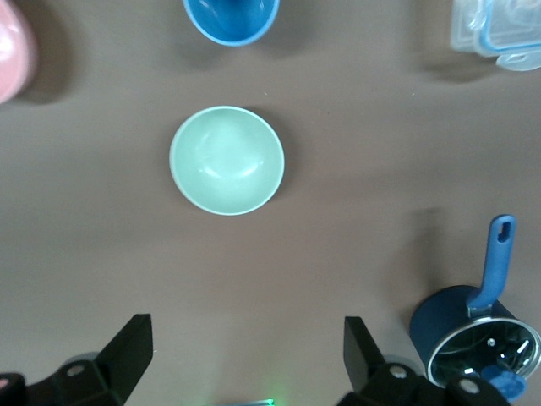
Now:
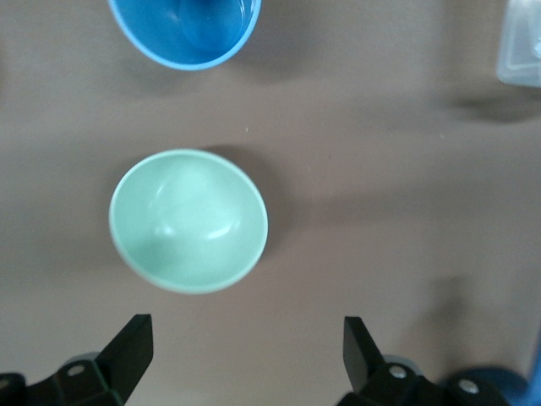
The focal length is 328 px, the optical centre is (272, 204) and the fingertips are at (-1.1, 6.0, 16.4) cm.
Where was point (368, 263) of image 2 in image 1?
[361, 198]
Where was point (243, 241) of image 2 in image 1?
[266, 177]
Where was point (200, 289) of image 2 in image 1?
[233, 214]
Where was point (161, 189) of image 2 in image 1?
[204, 139]
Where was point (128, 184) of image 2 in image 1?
[183, 134]
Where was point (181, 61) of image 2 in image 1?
[222, 39]
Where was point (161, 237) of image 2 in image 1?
[204, 175]
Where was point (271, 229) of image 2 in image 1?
[286, 168]
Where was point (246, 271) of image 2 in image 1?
[268, 199]
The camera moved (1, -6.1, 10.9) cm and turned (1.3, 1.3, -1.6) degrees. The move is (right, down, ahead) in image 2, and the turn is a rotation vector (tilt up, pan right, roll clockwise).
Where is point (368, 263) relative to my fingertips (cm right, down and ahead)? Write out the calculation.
In image 1: (361, 198)
Lens distortion: small
With the camera's turn undone = (361, 198) rotated by (-1.3, -1.3, 1.6) degrees = (353, 208)
Shift in y = 208 - 263 = -55 px
Pixels from centre = 208 - 204 = 4 px
Depth = (focal length * move down - pixels from centre * move ahead) / shift = (328 * (-6.1) - 4 * 10.9) / (-55) = (-2000.8 - 43.6) / (-55) = -2044.4 / (-55) = 37.2 cm
Right of the camera = (x - centre x) * depth / focal length = (368 - 272) * 37.2 / 328 = 10.9 cm
Down from the camera = (y - centre y) * depth / focal length = (263 - 204) * 37.2 / 328 = 6.7 cm
Offset = (right, down, depth) - fingertips = (10.9, 6.7, 37.2) - (-1.1, 6.0, 16.4) = (12.0, 0.7, 20.8) cm
Between the fingers? no
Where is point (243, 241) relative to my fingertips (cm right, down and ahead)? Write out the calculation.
In image 1: (266, 177)
Lens distortion: small
With the camera's turn undone = (266, 177) rotated by (-1.3, -1.3, 1.6) degrees = (259, 184)
Shift in y = 184 - 241 = -57 px
Pixels from centre = 184 - 204 = -20 px
Depth = (focal length * move down - pixels from centre * move ahead) / shift = (328 * (-6.1) - (-20) * 10.9) / (-57) = (-2000.8 - (-218)) / (-57) = -1782.8 / (-57) = 31.3 cm
Right of the camera = (x - centre x) * depth / focal length = (243 - 272) * 31.3 / 328 = -2.8 cm
Down from the camera = (y - centre y) * depth / focal length = (241 - 204) * 31.3 / 328 = 3.5 cm
Offset = (right, down, depth) - fingertips = (-2.8, 3.5, 31.3) - (-1.1, 6.0, 16.4) = (-1.7, -2.5, 14.9) cm
Between the fingers? no
